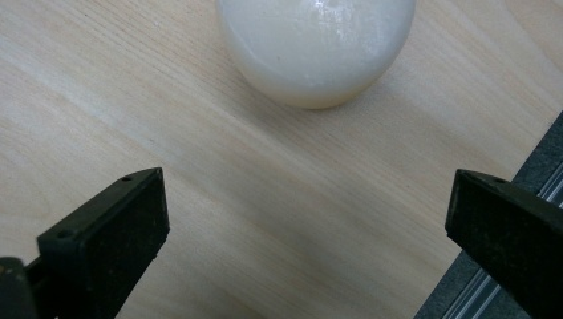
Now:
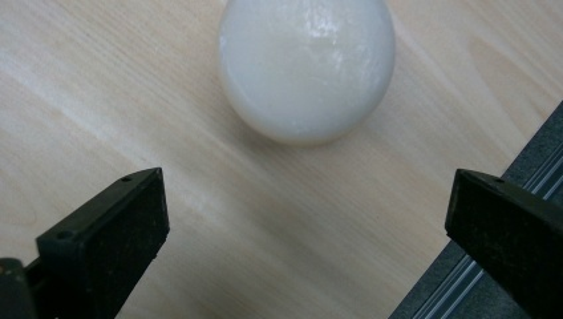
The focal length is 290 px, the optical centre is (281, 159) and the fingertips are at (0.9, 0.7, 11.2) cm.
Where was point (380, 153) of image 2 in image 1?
[405, 115]
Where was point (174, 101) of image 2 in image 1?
[179, 77]
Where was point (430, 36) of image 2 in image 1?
out of view
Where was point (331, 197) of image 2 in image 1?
[354, 167]
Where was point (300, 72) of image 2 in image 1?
[308, 18]
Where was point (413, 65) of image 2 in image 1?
[435, 14]
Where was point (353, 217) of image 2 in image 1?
[380, 187]
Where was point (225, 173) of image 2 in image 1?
[237, 149]
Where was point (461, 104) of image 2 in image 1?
[494, 53]
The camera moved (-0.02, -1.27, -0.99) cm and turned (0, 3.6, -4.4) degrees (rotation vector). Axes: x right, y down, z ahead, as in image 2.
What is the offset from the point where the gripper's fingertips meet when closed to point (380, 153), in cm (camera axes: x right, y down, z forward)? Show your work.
In image 1: (405, 115)
Lens distortion: small
With the camera's turn undone = (405, 115) rotated by (0, -3.6, 4.4) degrees = (387, 125)
Parallax in y = 125 − 153 = -28 px
Pixels from centre = 125 − 159 = -34 px
Depth = (focal length × move down − pixels from centre × move ahead) ÷ parallax = (290 × (-1.27) − (-34) × (-0.99)) ÷ (-28) = (-368.3 − 33.66) ÷ (-28) = -401.96 ÷ (-28) = 14.4 cm
Right of the camera = (x − centre x) × depth ÷ focal length = (380 − 281) × 14.4 ÷ 290 = 4.9 cm
Down from the camera = (y − centre y) × depth ÷ focal length = (153 − 159) × 14.4 ÷ 290 = -0.3 cm
Offset = (right, down, depth) − fingertips = (4.9, -0.3, 14.4) − (0.9, 0.7, 11.2) = (4.0, -1.0, 3.2) cm
Would the fingertips close on that exact spot? no
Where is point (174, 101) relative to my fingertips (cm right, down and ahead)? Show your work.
In image 1: (179, 77)
Lens distortion: small
With the camera's turn undone = (179, 77) rotated by (0, -3.6, 4.4) degrees = (165, 67)
Parallax in y = 67 − 101 = -34 px
Pixels from centre = 67 − 159 = -92 px
Depth = (focal length × move down − pixels from centre × move ahead) ÷ parallax = (290 × (-1.27) − (-92) × (-0.99)) ÷ (-34) = (-368.3 − 91.08) ÷ (-34) = -459.38 ÷ (-34) = 13.5 cm
Right of the camera = (x − centre x) × depth ÷ focal length = (174 − 281) × 13.5 ÷ 290 = -5.0 cm
Down from the camera = (y − centre y) × depth ÷ focal length = (101 − 159) × 13.5 ÷ 290 = -2.7 cm
Offset = (right, down, depth) − fingertips = (-5.0, -2.7, 13.5) − (0.9, 0.7, 11.2) = (-5.9, -3.4, 2.3) cm
Would the fingertips close on that exact spot? no
